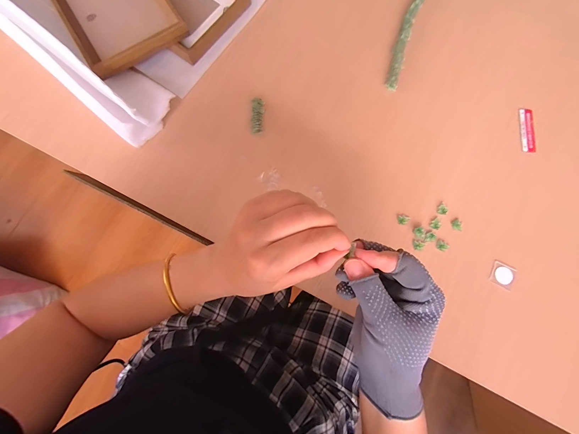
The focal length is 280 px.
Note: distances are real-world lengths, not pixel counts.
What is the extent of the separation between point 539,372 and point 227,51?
0.617 meters

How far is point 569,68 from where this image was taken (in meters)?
0.441

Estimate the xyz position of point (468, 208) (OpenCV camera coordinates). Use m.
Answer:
(0.251, -0.012, 0.394)

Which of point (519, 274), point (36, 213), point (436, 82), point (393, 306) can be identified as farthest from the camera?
point (36, 213)

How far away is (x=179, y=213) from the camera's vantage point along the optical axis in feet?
1.277

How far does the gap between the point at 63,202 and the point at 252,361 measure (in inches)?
44.70

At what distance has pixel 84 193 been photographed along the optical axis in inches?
43.85

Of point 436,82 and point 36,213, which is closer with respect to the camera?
point 436,82

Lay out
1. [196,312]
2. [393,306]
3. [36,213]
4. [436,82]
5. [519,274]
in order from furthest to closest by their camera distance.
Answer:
[36,213] → [196,312] → [436,82] → [519,274] → [393,306]

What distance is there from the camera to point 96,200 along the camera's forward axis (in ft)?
3.646

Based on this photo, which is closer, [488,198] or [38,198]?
[488,198]

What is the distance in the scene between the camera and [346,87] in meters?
0.433

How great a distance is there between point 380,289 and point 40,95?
543 millimetres

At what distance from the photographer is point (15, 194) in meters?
1.108

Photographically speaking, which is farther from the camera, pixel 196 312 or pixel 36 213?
pixel 36 213

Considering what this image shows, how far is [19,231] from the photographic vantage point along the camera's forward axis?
1.104 m

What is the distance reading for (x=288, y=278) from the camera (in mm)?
232

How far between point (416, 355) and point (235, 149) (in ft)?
1.087

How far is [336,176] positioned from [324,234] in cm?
21.1

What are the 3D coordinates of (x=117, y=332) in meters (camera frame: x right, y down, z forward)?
(-0.195, 0.131, 0.318)

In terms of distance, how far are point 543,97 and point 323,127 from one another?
33.9cm

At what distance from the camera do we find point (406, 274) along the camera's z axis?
0.226 meters

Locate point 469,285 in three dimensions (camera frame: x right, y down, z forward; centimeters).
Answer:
(23.8, 9.1, 37.1)
